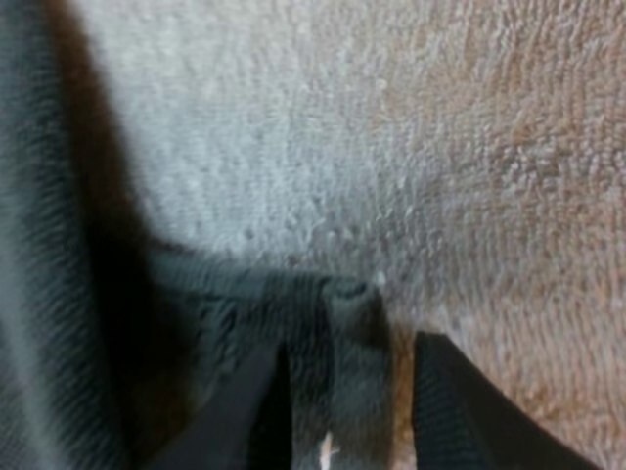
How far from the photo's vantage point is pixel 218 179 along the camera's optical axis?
0.488ft

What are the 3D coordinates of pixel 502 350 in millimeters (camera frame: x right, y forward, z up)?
(43, 140, -25)

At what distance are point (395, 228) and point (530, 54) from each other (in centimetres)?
4.8

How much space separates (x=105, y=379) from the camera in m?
0.151

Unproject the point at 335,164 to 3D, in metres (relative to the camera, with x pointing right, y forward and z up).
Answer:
(0.004, 0.143, 0.019)

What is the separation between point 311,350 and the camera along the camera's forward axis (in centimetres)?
14.8

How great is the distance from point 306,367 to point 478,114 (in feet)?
0.240

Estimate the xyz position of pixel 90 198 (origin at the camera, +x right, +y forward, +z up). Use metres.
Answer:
(-0.062, 0.161, 0.012)

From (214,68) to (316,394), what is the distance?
0.276ft

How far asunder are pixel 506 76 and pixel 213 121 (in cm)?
7.0

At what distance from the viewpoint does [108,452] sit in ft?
0.480

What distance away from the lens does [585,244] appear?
13.5 cm

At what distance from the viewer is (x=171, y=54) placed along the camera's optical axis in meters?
0.148

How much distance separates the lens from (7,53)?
145 mm

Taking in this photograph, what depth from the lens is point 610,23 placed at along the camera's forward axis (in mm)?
129

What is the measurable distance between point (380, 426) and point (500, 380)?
0.100ft

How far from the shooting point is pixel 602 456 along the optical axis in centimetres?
13.9

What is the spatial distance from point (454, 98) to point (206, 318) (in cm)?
8.2
